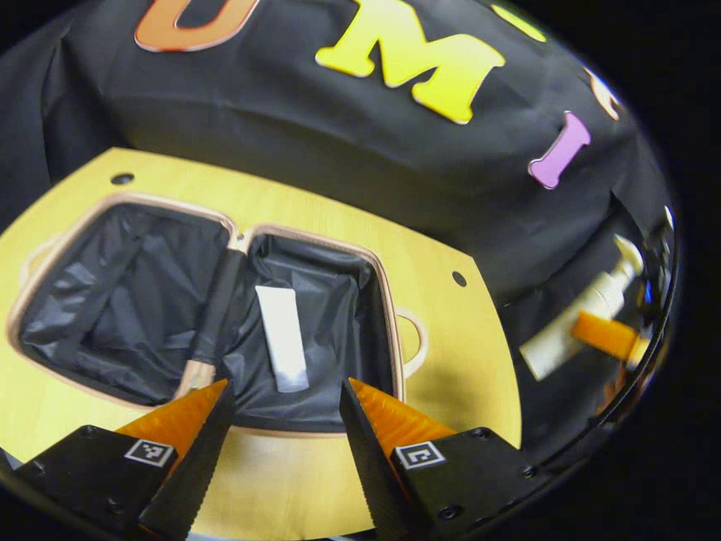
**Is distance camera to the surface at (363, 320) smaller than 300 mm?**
No

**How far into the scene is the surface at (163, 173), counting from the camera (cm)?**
40.0

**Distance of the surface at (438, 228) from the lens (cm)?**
69.8

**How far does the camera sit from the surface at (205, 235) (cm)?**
30.7

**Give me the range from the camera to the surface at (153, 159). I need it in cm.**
41.1

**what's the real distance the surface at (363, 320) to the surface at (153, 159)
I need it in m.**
0.596

